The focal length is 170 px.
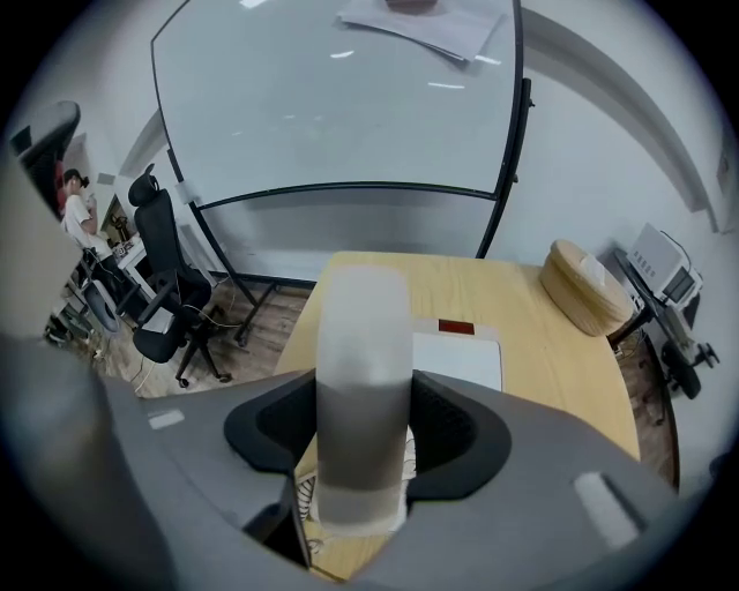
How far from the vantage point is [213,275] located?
4.897 feet

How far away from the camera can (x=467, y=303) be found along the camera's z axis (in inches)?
11.09

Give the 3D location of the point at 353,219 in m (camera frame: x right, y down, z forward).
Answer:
(-0.087, -0.368, 0.857)

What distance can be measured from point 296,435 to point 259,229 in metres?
1.253

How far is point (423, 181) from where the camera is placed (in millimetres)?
404

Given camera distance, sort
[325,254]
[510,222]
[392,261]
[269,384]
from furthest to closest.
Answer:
[325,254] → [510,222] → [392,261] → [269,384]

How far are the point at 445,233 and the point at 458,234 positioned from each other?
71mm

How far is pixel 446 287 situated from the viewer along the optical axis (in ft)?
1.014

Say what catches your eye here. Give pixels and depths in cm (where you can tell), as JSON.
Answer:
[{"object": "pale grey telephone handset", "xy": [364, 380], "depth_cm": 7.7}, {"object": "yellow table", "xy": [542, 359]}]

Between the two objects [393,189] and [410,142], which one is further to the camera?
[393,189]

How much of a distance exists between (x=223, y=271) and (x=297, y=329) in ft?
5.947

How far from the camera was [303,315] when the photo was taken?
0.934ft

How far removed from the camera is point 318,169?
419 millimetres

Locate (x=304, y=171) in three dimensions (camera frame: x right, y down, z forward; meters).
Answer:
(-0.192, -0.347, 0.428)

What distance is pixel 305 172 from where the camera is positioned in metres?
0.431

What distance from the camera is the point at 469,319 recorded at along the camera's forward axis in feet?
0.850

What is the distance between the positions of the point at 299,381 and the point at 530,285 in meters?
0.441

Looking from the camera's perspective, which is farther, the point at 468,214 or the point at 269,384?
the point at 468,214
